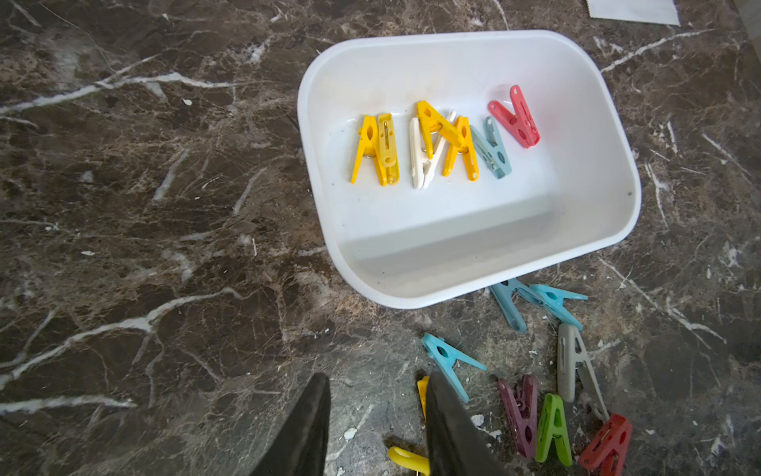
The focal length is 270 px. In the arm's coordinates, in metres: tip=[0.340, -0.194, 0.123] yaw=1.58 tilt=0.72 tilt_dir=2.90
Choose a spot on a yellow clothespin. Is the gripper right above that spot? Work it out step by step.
Yellow clothespin: pixel (434, 123)
Going straight down, the gripper lands at: (344, 343)
Gap right in the picture ≈ 0.069 m
Gap up in the picture ≈ 0.166 m
Picture right, in the arm's axes = (cos(yaw), sin(yaw)) = (cos(1.58), sin(1.58)) = (-0.009, 1.000)
Picture up, in the arm's axes = (-sin(yaw), cos(yaw)) = (-1.000, -0.009)
Move = gap right × picture right + gap up × picture up = 0.069 × (-0.009, 1.000) + 0.166 × (-1.000, -0.009) = (-0.167, 0.068) m
Goal = tip + move = (0.340, -0.194) + (-0.167, 0.068) = (0.173, -0.126) m
Distance to move = √((-0.167)² + 0.068²) = 0.180 m
Lined up (within 0.02 m)? 0.180 ≥ 0.02, so no
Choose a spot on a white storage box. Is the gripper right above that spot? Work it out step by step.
White storage box: pixel (418, 246)
Going straight down, the gripper lands at: (344, 343)
Gap right in the picture ≈ 0.060 m
Gap up in the picture ≈ 0.071 m
Picture right, in the arm's axes = (cos(yaw), sin(yaw)) = (cos(1.58), sin(1.58)) = (-0.009, 1.000)
Picture up, in the arm's axes = (-sin(yaw), cos(yaw)) = (-1.000, -0.009)
Move = gap right × picture right + gap up × picture up = 0.060 × (-0.009, 1.000) + 0.071 × (-1.000, -0.009) = (-0.072, 0.059) m
Goal = tip + move = (0.340, -0.194) + (-0.072, 0.059) = (0.268, -0.135) m
Distance to move = √((-0.072)² + 0.059²) = 0.093 m
Lined up (within 0.02 m)? 0.093 ≥ 0.02, so no
